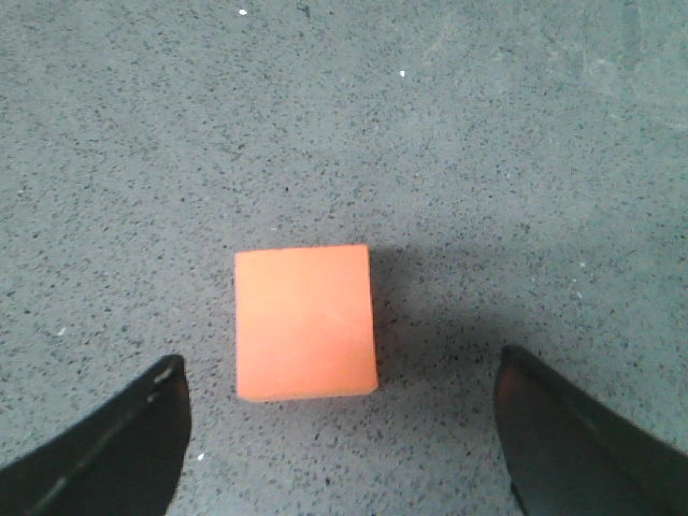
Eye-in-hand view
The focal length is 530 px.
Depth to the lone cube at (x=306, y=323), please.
0.225 m
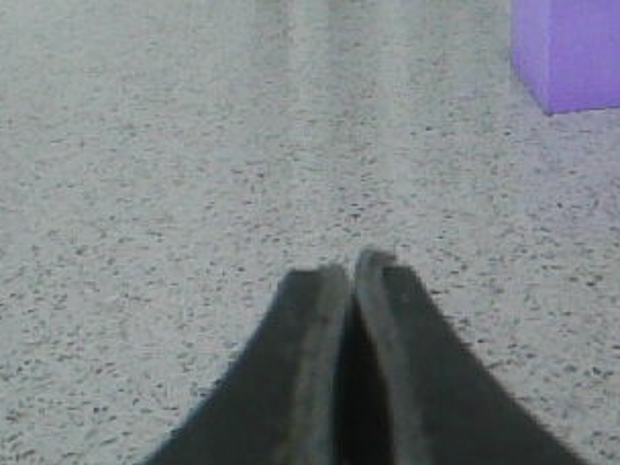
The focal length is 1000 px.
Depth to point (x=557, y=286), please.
0.291 m
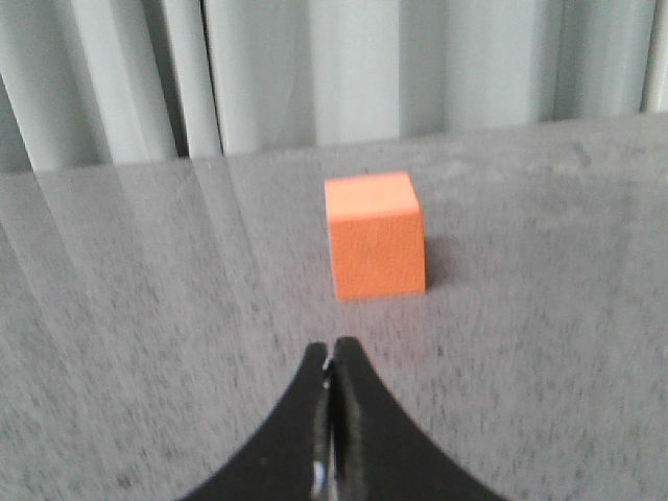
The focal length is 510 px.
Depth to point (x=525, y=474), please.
0.212 m
